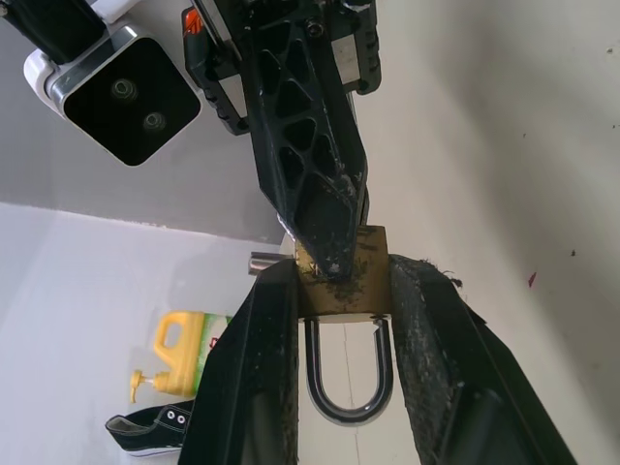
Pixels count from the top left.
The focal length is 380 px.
deeper object, the brass padlock at x=341, y=285 vs the surface at x=480, y=197	the surface at x=480, y=197
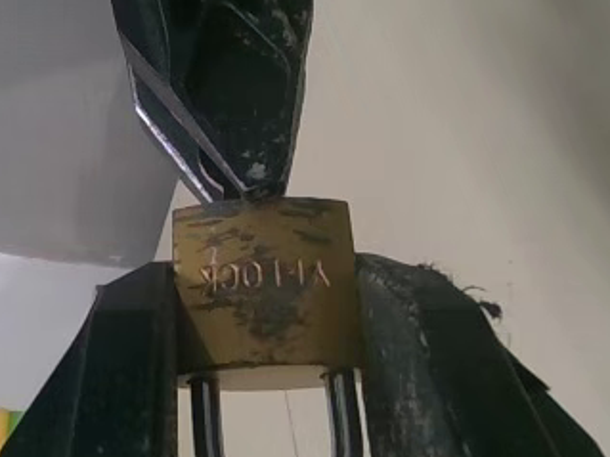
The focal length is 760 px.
deeper object, the surface at x=570, y=289 vs the surface at x=222, y=81	the surface at x=570, y=289
